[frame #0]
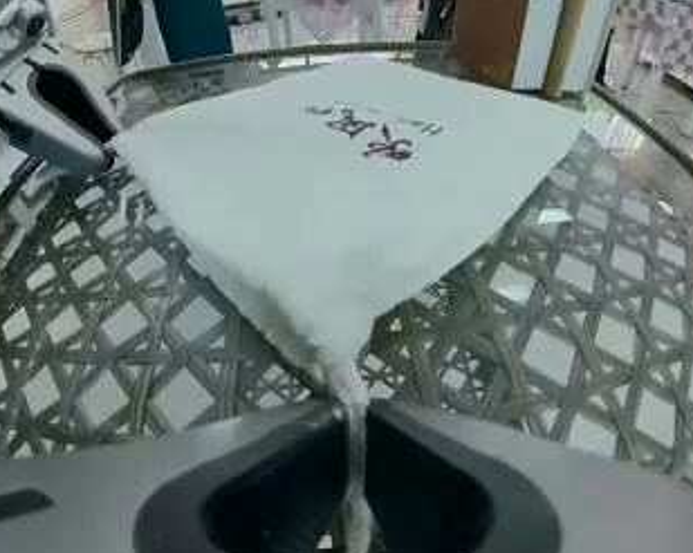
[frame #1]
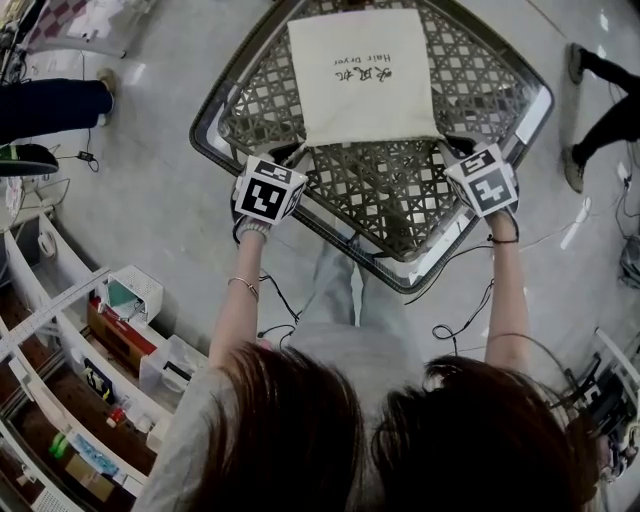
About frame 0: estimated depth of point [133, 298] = 177 millimeters
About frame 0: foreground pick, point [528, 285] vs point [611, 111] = point [528, 285]
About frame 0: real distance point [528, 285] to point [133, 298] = 218 millimeters
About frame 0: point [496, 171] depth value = 192 millimeters
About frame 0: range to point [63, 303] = 176 millimeters
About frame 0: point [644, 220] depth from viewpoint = 188 millimeters
